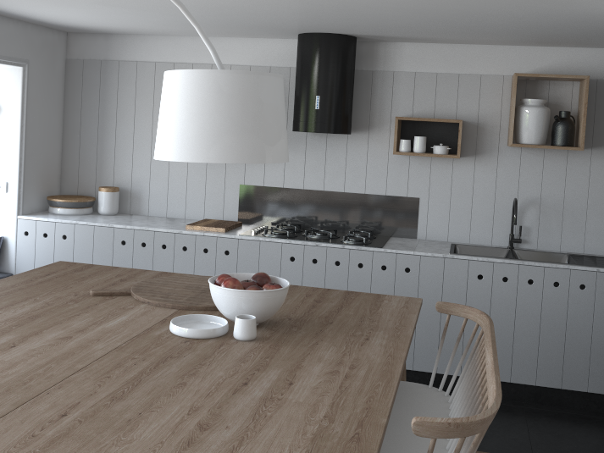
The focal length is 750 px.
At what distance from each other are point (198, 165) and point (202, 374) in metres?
3.53

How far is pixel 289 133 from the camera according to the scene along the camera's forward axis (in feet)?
18.1

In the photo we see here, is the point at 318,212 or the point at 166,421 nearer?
the point at 166,421

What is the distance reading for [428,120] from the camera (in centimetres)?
504

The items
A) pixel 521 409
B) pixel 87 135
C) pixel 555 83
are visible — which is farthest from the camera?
pixel 87 135

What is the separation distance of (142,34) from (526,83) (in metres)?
2.87

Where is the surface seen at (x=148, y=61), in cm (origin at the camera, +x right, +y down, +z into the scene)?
(-119, -128, 570)

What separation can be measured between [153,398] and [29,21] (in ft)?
13.0

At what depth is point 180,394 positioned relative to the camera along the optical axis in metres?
2.16

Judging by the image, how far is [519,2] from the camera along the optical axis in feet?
11.2

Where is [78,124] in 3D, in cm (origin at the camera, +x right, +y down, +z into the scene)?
(-177, -81, 588)

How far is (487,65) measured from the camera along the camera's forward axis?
515 cm

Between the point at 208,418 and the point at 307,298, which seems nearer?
the point at 208,418

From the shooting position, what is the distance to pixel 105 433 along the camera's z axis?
1874 mm

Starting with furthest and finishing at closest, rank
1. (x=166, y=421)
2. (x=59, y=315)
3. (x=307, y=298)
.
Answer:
1. (x=307, y=298)
2. (x=59, y=315)
3. (x=166, y=421)

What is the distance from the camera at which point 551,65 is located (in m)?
5.06

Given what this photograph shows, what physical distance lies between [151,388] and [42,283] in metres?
1.43

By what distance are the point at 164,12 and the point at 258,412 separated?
9.89ft

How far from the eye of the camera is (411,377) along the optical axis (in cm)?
495

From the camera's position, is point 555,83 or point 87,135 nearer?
point 555,83

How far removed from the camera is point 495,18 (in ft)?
12.9

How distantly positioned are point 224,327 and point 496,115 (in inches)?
123

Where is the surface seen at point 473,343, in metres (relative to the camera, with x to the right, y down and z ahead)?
(1.09, 0.74, 4.83)
